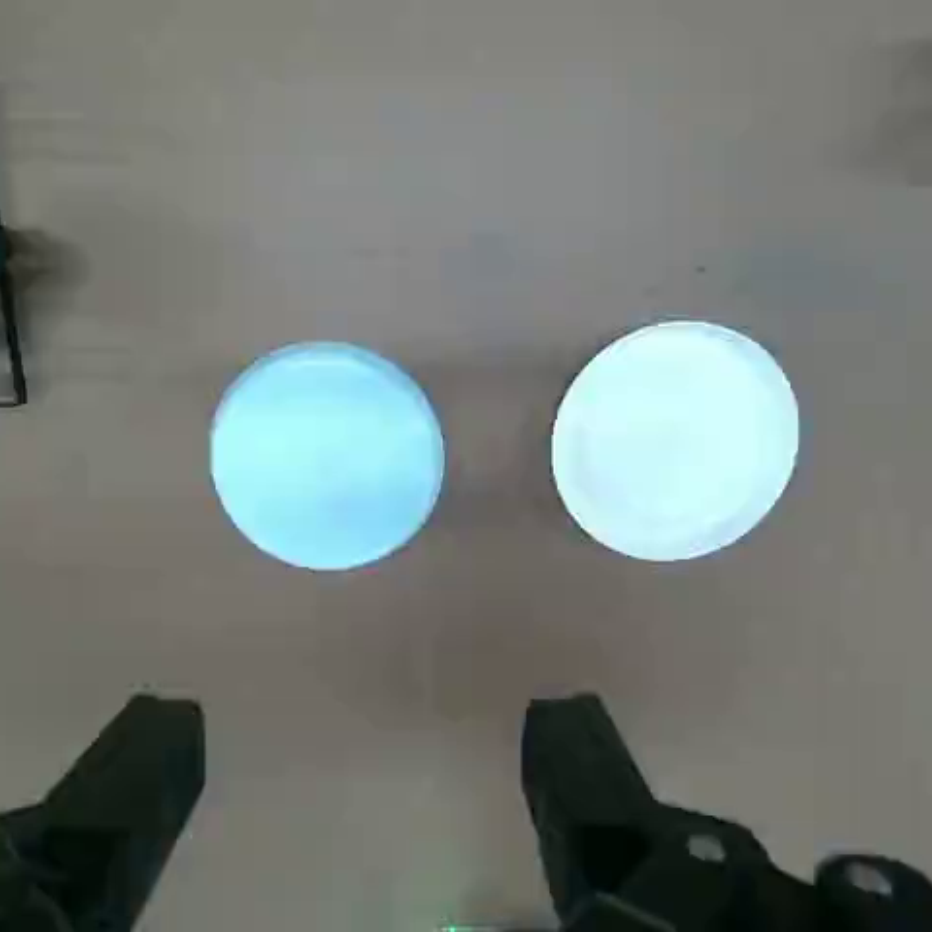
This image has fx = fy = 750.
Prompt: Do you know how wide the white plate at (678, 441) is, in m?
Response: 0.188 metres

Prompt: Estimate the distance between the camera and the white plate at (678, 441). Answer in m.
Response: 0.576 metres

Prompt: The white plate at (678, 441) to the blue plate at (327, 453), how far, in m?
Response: 0.268 metres

